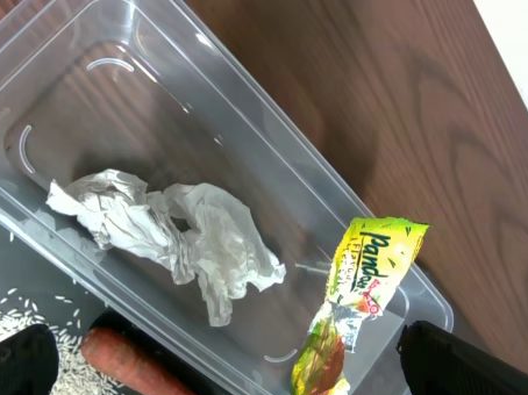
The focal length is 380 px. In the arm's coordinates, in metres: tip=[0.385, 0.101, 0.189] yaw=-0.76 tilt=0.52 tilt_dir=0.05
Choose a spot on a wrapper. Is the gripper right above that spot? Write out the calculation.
Wrapper: pixel (382, 239)
Going straight down, the gripper lands at: (133, 239)
Offset right in the picture ≈ 0.138 m
Offset up in the picture ≈ 0.004 m
Picture right, in the arm's axes = (cos(yaw), sin(yaw)) = (cos(-0.76), sin(-0.76)) = (0.725, -0.689)
Picture up, in the arm's axes = (-sin(yaw), cos(yaw)) = (0.689, 0.725)
Move = offset right * picture right + offset up * picture up = 0.138 * (0.725, -0.689) + 0.004 * (0.689, 0.725) = (0.103, -0.092) m
Goal = tip + move = (0.385, 0.101) + (0.103, -0.092) = (0.488, 0.009) m
Length of the move = sqrt(0.103^2 + (-0.092)^2) = 0.138 m
Lined up (within 0.02 m)? 0.138 >= 0.02, so no
